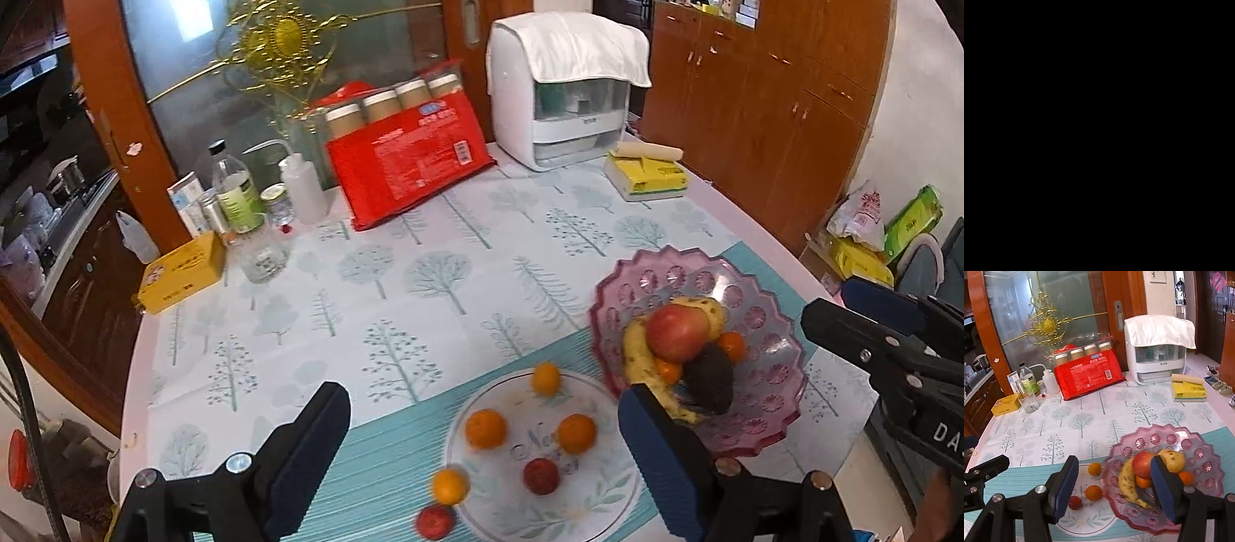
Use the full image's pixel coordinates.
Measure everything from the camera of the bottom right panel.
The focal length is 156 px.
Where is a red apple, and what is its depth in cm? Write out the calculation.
Location: (1143, 462)
Edge pixels: (1140, 478), (1144, 450)
Span in pixels = √((1144 - 1140)² + (478 - 450)²) = 28 px
True span ≈ 5.7 cm
Depth = focal length · true span / span in pixels = 156 · 5.7 / 28 = 31.8 cm
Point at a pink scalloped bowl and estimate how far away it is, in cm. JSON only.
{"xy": [1167, 441], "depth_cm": 39.5}
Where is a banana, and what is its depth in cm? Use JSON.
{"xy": [1128, 483], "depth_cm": 30.4}
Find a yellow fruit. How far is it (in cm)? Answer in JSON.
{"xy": [1173, 459], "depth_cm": 31.4}
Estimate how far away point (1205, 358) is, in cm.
261.5
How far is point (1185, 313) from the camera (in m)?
2.418
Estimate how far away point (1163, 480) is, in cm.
8.7
